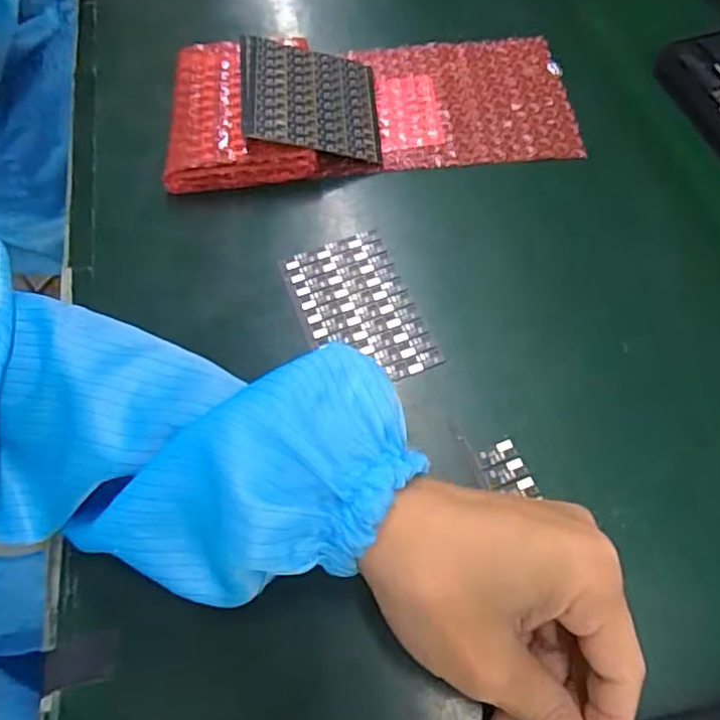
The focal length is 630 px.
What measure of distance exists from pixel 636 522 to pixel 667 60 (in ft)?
1.020

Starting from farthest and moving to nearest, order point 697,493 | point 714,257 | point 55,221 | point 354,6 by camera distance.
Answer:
1. point 55,221
2. point 354,6
3. point 714,257
4. point 697,493

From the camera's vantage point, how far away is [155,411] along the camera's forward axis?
9.89 inches

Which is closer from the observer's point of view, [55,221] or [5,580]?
[5,580]

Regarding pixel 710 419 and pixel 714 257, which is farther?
pixel 714 257

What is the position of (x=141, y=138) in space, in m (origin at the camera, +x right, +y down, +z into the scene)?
(-0.157, -0.160, 0.442)

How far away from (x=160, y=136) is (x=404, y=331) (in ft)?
0.779

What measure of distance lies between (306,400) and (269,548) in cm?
5.2

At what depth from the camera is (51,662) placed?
0.952 ft

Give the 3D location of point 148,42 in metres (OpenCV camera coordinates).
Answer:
(-0.173, -0.261, 0.498)

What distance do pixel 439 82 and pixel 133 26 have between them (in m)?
0.268

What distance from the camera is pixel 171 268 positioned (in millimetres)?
384

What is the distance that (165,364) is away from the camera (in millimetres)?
263

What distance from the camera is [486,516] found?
0.734 ft

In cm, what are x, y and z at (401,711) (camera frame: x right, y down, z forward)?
(1.7, 14.5, 27.9)

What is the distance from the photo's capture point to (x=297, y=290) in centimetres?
36.8

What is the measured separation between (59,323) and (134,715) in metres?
0.170

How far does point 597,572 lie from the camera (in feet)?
0.692

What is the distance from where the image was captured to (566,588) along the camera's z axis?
21.1cm

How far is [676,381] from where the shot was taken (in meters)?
0.330

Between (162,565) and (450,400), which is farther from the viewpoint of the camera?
(450,400)

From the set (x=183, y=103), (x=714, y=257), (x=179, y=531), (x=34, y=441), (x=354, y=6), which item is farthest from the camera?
(x=354, y=6)

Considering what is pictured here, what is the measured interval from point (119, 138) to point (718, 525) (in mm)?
435
